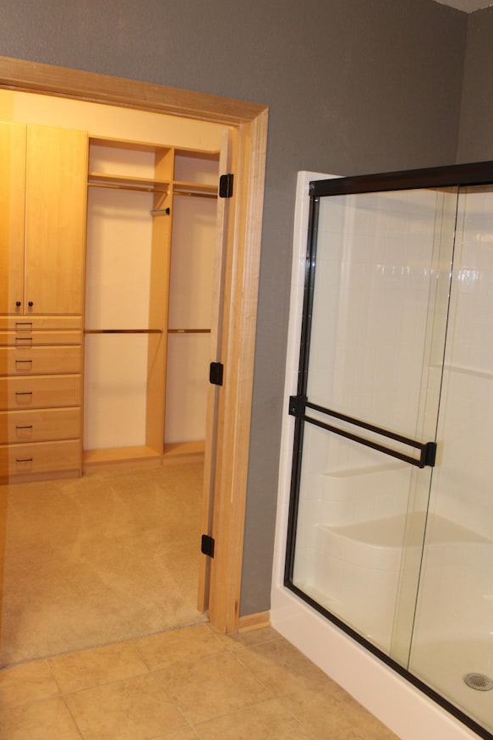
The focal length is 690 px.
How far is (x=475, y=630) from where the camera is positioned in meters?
2.43

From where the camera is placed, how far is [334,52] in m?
2.60

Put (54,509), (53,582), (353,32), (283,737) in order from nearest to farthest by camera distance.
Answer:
(283,737)
(353,32)
(53,582)
(54,509)

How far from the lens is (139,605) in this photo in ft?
9.63

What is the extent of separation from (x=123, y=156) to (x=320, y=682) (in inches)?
136

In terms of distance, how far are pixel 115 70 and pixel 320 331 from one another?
118cm

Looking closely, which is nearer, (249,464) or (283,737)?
(283,737)

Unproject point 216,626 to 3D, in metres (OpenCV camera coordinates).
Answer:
(-0.12, 1.05, 2.81)

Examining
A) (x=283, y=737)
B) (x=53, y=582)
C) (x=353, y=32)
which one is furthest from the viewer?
(x=53, y=582)

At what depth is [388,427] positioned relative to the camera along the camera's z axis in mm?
2400

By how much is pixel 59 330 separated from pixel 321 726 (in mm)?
2770

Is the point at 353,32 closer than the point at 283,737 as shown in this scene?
No

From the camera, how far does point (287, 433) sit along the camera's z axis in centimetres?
274

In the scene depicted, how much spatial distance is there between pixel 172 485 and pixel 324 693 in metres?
2.19

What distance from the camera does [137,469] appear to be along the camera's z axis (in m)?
4.71

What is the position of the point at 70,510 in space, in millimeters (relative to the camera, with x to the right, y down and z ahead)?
(-1005, 800, 3944)

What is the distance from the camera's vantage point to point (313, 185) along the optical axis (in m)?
2.58

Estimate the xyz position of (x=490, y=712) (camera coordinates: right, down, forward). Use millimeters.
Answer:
(709, 996, 2003)

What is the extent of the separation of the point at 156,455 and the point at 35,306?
134 centimetres

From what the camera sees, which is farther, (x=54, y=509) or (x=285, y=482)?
(x=54, y=509)

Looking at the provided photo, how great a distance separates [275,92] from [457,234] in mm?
857

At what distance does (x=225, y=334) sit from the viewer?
264 cm

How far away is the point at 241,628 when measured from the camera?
2803mm
